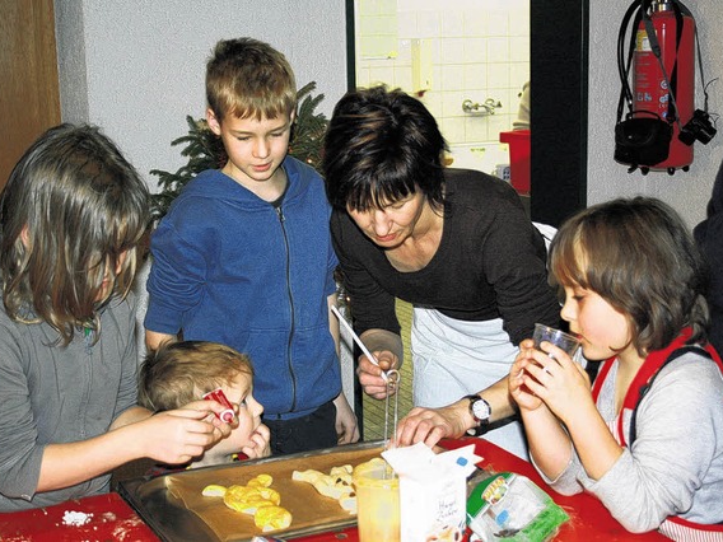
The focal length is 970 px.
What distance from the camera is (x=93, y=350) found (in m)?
2.06

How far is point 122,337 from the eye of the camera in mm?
2136

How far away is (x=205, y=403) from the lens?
74.5 inches

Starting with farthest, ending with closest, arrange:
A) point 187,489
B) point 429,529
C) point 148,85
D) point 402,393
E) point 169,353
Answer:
1. point 402,393
2. point 148,85
3. point 169,353
4. point 187,489
5. point 429,529

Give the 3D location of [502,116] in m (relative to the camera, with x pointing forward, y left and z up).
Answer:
(7.69, -1.11, 1.23)

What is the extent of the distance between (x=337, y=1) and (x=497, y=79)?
3814 millimetres

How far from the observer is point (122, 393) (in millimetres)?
2169

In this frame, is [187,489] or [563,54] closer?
[187,489]

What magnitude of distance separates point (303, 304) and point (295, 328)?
0.07 meters

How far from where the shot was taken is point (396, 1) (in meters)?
7.16

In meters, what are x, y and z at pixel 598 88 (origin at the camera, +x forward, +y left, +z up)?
(3.95, -0.97, 0.74)

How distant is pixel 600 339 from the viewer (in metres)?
1.89

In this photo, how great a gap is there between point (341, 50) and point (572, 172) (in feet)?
3.54

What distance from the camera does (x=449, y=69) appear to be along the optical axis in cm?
746

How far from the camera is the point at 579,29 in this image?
388 cm

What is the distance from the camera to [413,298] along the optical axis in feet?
7.99

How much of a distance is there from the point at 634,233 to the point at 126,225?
3.23 ft

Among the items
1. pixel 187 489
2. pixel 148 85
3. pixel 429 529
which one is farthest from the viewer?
pixel 148 85

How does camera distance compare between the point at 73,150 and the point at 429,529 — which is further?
the point at 73,150

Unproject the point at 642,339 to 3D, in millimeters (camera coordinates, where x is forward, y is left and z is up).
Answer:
(1870, -542, -131)

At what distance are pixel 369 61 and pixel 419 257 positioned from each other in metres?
5.27

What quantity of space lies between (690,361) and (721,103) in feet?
6.98

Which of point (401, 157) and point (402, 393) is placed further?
point (402, 393)
